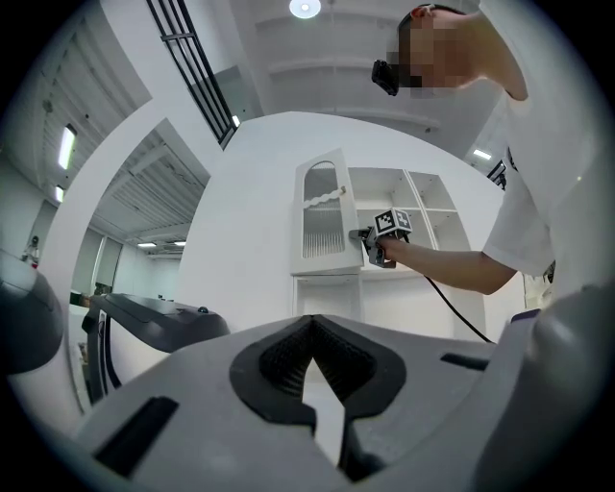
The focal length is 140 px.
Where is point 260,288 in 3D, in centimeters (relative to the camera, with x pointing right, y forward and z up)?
(-29.7, 84.6, -27.5)

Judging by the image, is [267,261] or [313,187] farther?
[267,261]

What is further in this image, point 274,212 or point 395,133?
point 395,133

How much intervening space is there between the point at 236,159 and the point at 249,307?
1538 mm

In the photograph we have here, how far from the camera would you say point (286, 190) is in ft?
3.671

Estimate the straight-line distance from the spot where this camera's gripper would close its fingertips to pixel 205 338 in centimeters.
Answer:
57.7

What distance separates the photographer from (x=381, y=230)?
0.369 m

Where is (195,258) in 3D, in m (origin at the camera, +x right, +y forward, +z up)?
(-0.911, 0.988, -0.119)

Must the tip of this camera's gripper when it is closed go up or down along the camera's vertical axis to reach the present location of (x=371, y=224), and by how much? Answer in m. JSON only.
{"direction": "up", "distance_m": 0.173}

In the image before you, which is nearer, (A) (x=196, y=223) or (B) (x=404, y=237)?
(B) (x=404, y=237)

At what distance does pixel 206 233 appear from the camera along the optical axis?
1067 millimetres

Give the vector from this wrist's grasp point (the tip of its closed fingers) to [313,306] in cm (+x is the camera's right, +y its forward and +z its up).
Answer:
(1.8, 67.3, -29.8)

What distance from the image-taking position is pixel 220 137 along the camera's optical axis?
64.24 inches

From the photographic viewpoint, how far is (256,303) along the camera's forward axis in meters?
0.815

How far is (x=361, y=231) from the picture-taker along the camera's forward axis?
1.420ft

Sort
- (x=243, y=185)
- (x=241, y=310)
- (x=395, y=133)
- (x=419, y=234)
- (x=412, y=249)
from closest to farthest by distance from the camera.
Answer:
(x=412, y=249), (x=419, y=234), (x=241, y=310), (x=243, y=185), (x=395, y=133)

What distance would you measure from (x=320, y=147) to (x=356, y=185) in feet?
2.354

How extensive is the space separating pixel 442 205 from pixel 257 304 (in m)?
1.376

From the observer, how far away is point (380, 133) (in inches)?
54.39

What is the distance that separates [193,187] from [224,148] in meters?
0.761

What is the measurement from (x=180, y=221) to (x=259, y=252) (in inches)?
124.04

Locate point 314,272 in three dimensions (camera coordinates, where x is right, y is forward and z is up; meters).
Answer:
(0.022, 0.577, -0.114)

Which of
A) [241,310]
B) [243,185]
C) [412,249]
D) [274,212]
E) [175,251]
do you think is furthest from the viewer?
[175,251]

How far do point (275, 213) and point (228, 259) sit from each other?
476 mm

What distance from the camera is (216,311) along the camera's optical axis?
32.15 inches

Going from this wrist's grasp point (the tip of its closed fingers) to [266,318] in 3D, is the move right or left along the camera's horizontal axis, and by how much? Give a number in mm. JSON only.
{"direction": "left", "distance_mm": 256}

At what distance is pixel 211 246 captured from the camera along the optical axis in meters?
1.007
